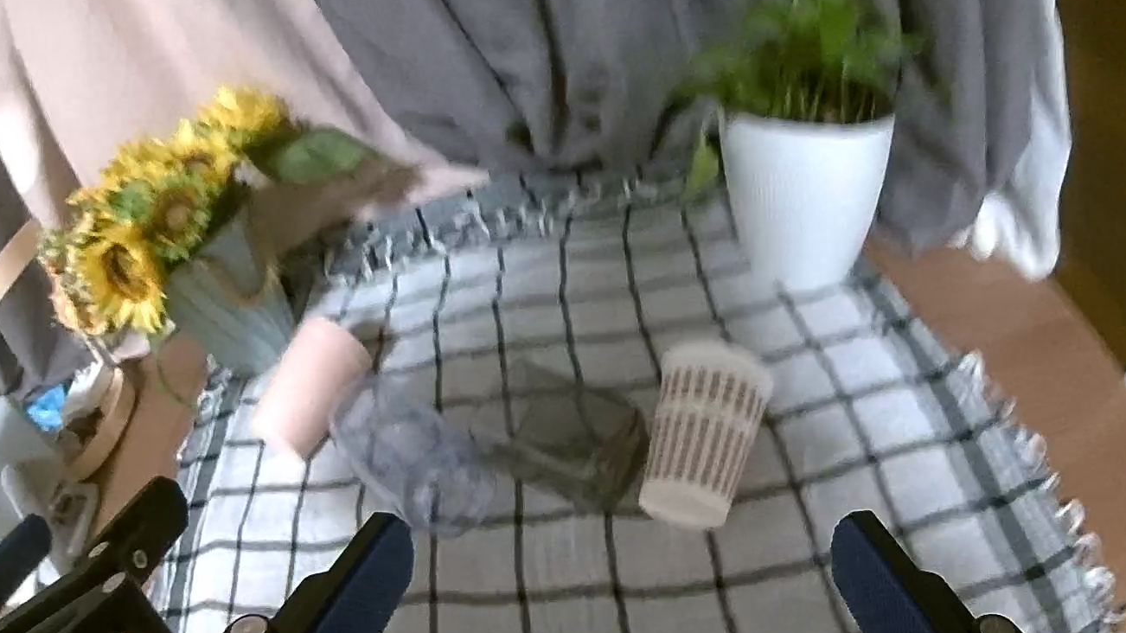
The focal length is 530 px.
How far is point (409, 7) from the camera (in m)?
0.36
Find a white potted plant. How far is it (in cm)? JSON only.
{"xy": [802, 90], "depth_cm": 34.9}
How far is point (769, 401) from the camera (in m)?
0.36
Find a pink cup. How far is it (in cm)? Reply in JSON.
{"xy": [321, 363], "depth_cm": 37.5}
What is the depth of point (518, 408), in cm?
33.0
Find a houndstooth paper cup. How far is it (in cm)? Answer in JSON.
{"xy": [715, 391], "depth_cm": 29.7}
